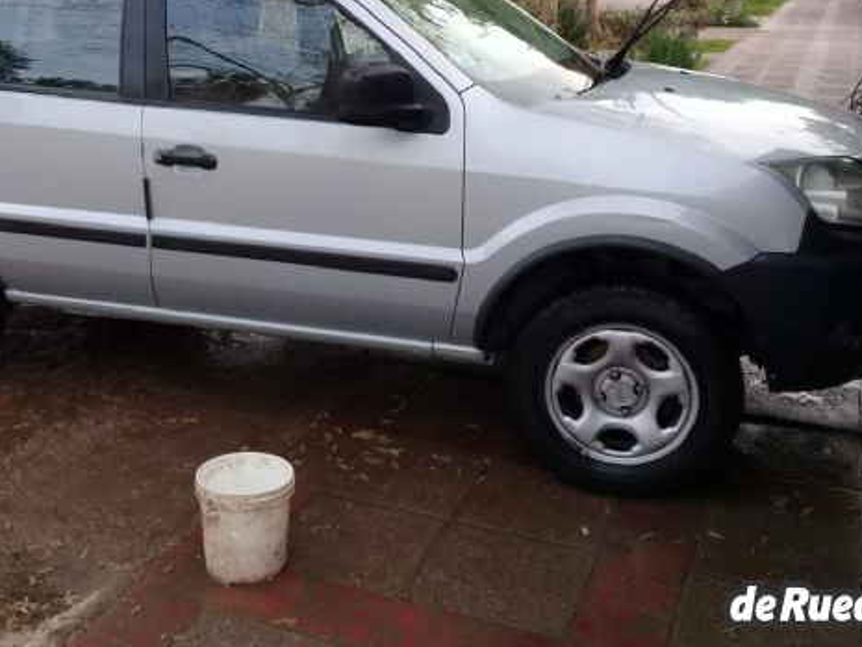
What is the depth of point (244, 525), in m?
3.46
